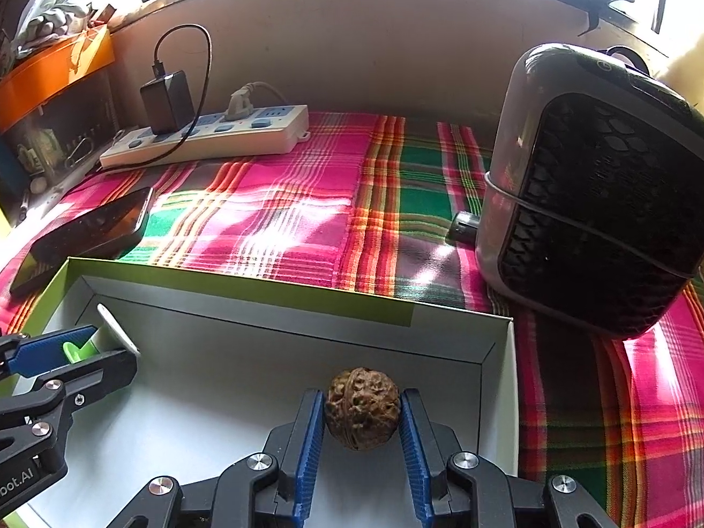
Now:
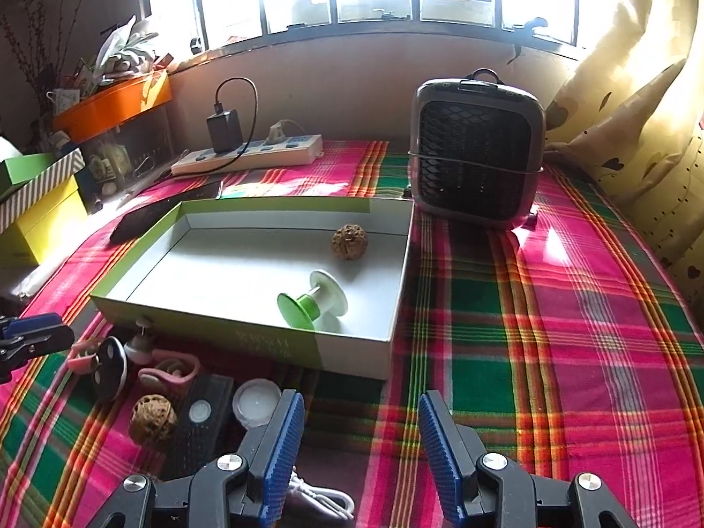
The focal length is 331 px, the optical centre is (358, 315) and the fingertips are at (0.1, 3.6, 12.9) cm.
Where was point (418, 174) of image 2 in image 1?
[507, 234]
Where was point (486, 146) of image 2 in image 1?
[643, 212]
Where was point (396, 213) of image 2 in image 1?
[466, 332]
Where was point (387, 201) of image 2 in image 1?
[448, 310]
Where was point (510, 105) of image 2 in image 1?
[701, 146]
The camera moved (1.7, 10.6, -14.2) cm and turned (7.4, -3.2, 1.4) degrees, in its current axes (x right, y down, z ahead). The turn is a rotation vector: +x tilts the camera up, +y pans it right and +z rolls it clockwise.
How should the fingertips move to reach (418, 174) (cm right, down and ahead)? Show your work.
Same point in image 1: (507, 234)
Lens distortion: large, but it has little effect on this depth
Without the rotation = (507, 234) rotated by (-7.4, 3.2, -1.4) degrees = (524, 273)
Parallax in x = 524 - 418 = 106 px
Pixels from centre = 524 - 358 = 166 px
Depth = (focal length × move right - pixels from centre × move ahead) / parallax = (331 × 1.7 - 166 × (-14.2)) / 106 = (562.7 - (-2357.2)) / 106 = 2919.9 / 106 = 27.5 cm
Right of the camera ≈ 5.4 cm
Down from the camera ≈ -12.7 cm
Offset = (right, down, depth) - fingertips = (5.4, -12.7, 27.5) - (0.1, 3.6, 12.9) = (5.3, -16.3, 14.6) cm
Is that point where the fingertips would close? no
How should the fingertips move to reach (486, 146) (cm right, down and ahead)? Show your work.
Same point in image 1: (643, 212)
Lens distortion: too large to triangulate
Depth by eye ≈ 22.8 cm
Right of the camera ≈ 10.4 cm
Down from the camera ≈ -13.7 cm
Offset = (right, down, depth) - fingertips = (10.4, -13.7, 22.8) - (0.1, 3.6, 12.9) = (10.3, -17.3, 9.9) cm
Is that point where the fingertips would close? no
